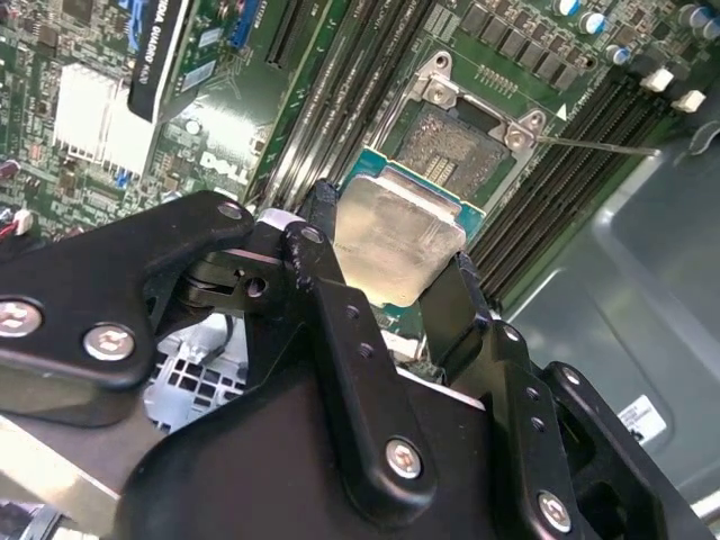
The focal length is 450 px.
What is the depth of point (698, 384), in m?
0.16
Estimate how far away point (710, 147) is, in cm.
20.2
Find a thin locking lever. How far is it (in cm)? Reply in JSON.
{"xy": [596, 145], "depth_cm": 22.5}
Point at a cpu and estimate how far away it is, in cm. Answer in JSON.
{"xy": [394, 234], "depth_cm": 14.3}
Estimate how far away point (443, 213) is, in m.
0.14
